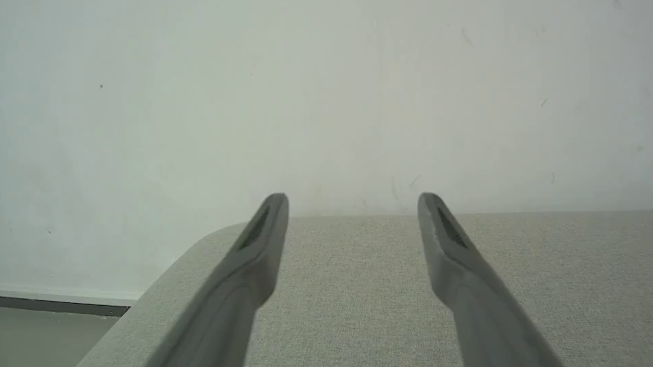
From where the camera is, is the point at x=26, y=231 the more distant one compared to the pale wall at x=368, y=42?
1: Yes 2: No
1
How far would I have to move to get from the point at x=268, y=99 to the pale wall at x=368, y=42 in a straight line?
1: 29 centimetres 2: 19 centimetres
2
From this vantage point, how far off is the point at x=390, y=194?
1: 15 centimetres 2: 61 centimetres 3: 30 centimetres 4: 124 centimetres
2
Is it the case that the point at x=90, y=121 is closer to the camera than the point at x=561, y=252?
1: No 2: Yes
1
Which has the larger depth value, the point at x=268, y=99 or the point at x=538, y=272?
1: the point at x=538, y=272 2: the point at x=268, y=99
2
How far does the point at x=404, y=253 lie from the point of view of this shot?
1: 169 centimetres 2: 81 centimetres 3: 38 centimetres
3
